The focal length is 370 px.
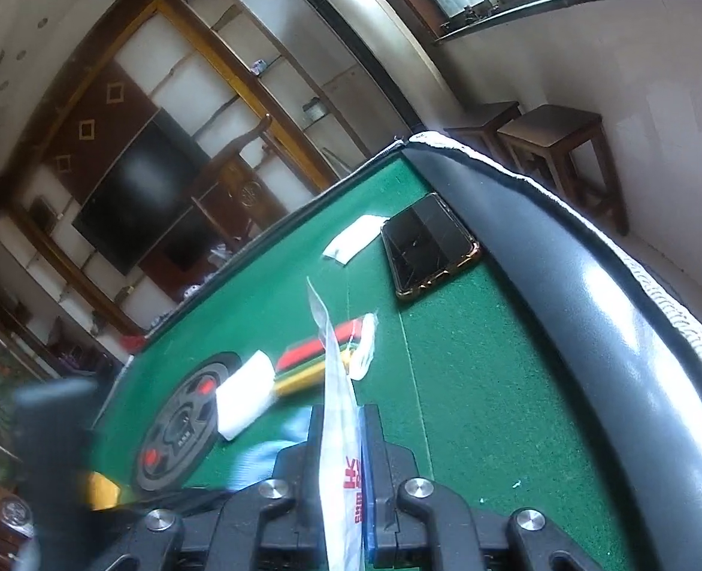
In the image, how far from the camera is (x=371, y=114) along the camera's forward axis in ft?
6.933

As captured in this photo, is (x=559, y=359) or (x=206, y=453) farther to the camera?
(x=206, y=453)

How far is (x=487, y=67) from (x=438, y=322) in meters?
1.644

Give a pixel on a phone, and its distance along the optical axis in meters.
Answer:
(431,245), 0.329 meters

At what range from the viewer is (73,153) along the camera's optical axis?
6.962ft

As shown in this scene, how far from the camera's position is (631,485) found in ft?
0.326

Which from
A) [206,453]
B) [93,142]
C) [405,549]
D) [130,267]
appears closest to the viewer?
[405,549]

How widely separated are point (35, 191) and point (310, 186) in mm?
2418

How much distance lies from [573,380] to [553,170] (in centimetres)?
110.7

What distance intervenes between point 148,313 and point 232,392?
3.008 meters

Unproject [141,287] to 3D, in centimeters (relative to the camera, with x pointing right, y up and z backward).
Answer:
(-174.9, 1.6, -273.7)

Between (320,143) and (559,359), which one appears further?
(320,143)

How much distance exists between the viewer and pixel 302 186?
241.5cm

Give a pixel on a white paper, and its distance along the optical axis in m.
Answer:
(353,239), 0.472 m

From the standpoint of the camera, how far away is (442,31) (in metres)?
1.602

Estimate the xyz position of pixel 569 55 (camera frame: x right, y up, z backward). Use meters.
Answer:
(0.686, 0.744, -0.841)

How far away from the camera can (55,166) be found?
2.146 meters

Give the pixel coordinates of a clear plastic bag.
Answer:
[339,398]

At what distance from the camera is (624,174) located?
953 millimetres

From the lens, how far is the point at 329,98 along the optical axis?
6.746 ft
